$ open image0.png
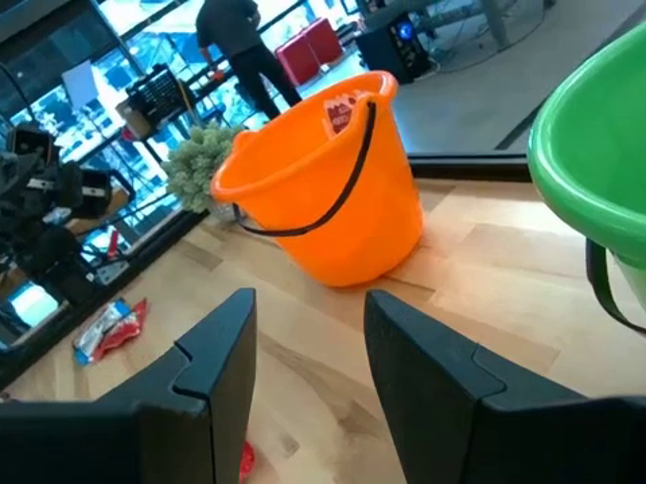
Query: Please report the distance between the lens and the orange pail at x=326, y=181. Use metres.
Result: 0.297
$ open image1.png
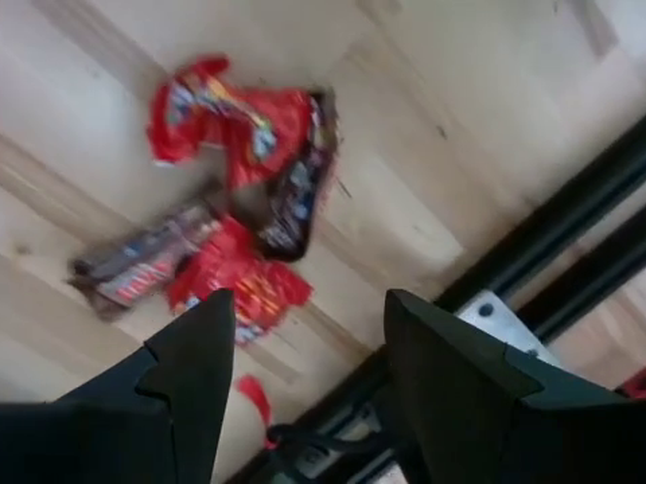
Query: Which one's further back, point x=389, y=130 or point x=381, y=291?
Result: point x=381, y=291
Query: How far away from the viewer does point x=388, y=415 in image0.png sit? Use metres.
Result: 0.093
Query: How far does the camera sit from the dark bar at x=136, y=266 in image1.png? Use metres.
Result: 0.214
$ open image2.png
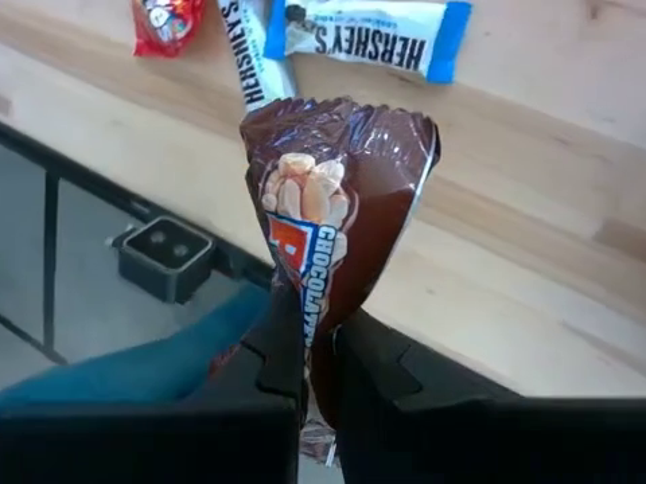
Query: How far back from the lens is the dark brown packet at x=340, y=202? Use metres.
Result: 0.085
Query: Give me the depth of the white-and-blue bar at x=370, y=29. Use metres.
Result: 0.198
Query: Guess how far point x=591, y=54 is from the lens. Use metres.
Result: 0.189
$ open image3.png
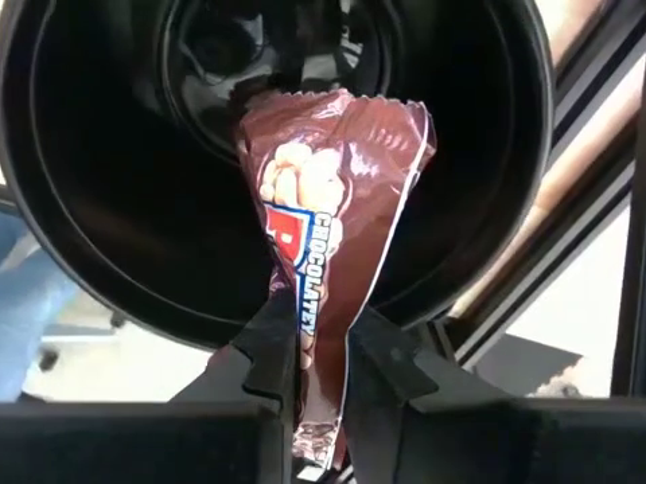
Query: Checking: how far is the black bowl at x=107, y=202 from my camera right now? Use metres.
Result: 0.153
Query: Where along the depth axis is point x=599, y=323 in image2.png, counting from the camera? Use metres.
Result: 0.230
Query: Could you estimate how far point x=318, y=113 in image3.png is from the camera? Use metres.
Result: 0.088
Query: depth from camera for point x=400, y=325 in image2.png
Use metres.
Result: 0.271
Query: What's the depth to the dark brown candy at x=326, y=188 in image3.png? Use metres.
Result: 0.085
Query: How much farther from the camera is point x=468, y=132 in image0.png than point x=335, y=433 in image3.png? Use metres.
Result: 2.602
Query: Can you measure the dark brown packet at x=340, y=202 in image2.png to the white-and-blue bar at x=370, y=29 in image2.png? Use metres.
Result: 0.144
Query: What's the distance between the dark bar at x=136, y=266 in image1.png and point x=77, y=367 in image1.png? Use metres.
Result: 0.094
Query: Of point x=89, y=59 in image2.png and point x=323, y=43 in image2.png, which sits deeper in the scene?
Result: point x=89, y=59 in image2.png
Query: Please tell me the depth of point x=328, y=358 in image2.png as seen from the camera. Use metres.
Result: 0.089
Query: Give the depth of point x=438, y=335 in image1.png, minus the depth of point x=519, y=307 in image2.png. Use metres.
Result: -0.160
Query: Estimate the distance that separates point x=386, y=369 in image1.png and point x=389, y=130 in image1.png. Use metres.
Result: 0.150
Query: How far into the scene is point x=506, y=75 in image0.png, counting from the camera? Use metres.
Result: 3.040
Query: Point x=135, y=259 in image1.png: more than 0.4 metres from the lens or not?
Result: no
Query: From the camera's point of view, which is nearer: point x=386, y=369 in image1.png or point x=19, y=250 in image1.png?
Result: point x=19, y=250 in image1.png
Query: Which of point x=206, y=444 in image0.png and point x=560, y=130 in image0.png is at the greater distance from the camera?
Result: point x=560, y=130 in image0.png
